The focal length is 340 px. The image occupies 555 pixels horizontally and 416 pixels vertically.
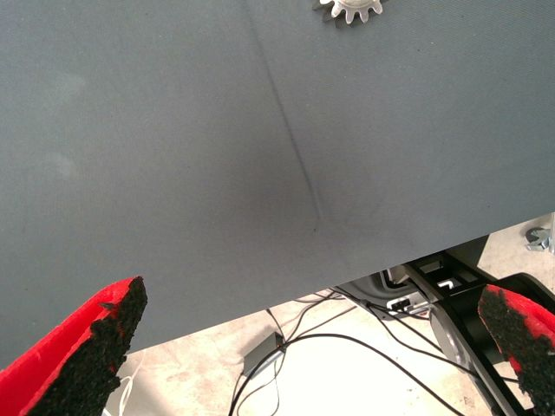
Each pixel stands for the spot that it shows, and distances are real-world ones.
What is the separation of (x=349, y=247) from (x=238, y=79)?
0.575 ft

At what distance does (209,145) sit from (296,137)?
6.8cm

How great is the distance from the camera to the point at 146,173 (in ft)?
0.882

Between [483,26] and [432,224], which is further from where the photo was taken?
[432,224]

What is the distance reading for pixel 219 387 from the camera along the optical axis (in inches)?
68.17

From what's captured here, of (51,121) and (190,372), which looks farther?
(190,372)

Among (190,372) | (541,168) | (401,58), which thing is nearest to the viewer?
(401,58)

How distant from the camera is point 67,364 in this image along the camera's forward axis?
0.211ft

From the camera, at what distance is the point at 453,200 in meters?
0.306

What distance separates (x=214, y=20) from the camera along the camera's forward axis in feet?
0.753

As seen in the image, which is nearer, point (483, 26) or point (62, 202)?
point (483, 26)

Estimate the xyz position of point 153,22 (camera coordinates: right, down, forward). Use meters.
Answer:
(-0.087, -0.128, 0.227)

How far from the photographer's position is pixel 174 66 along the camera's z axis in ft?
0.783

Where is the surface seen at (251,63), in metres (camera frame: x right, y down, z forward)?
(-0.023, -0.107, 0.243)

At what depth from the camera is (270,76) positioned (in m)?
0.248

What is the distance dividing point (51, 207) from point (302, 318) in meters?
1.427

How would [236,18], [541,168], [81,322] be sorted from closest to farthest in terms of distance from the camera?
[81,322], [236,18], [541,168]

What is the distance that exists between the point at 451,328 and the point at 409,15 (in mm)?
514

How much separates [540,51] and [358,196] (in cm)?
17.7

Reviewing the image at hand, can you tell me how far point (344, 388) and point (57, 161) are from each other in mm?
1917

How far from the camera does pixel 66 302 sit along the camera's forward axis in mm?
311

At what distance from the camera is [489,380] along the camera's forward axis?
48.1 cm

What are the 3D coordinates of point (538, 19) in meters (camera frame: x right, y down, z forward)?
(0.191, -0.144, 0.251)
